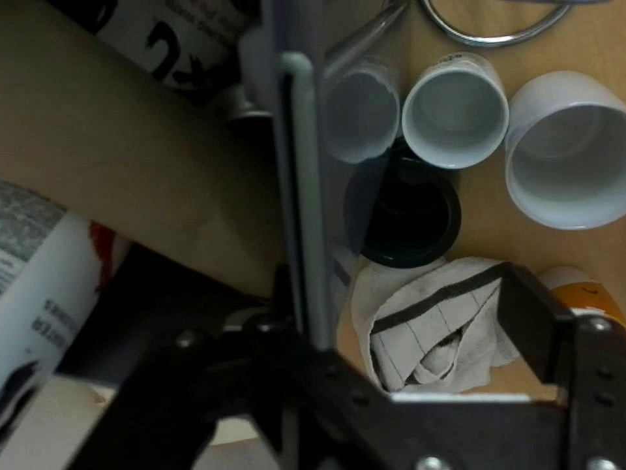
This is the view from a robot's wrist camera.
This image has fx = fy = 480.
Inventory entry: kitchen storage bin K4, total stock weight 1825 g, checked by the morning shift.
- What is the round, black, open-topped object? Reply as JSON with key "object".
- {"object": "cup"}
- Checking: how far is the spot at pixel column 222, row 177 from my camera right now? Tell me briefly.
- Around 16.3 centimetres.
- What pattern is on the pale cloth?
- Dark stripes and thin lines
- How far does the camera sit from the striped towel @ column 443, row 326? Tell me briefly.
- The depth is 49.3 centimetres.
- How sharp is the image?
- Somewhat soft and blurry
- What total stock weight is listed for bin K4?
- The listed total stock weight for bin K4 is 1825 g.
